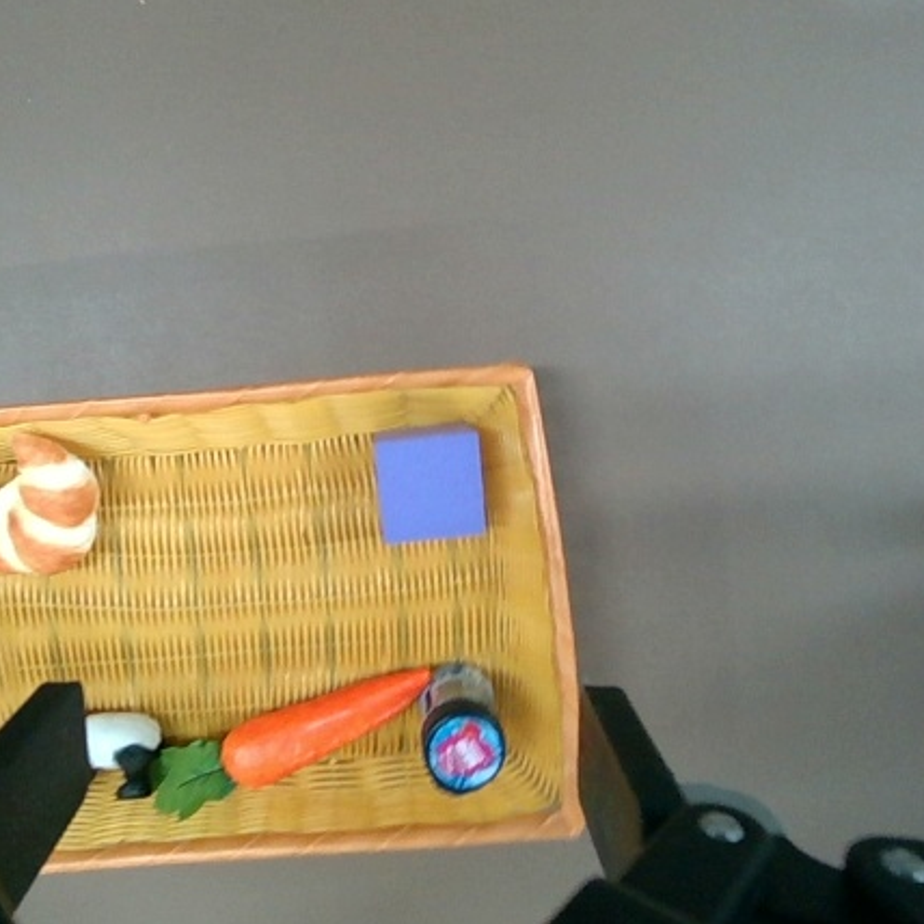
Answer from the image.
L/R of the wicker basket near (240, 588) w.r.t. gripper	Left
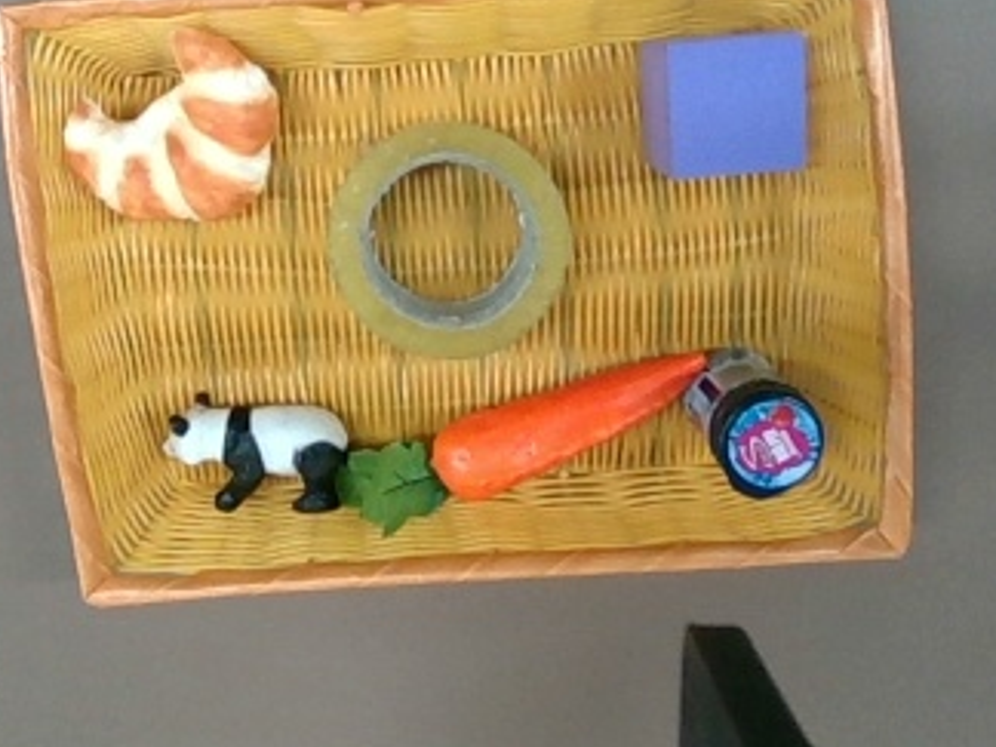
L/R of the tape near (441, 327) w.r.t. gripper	Right
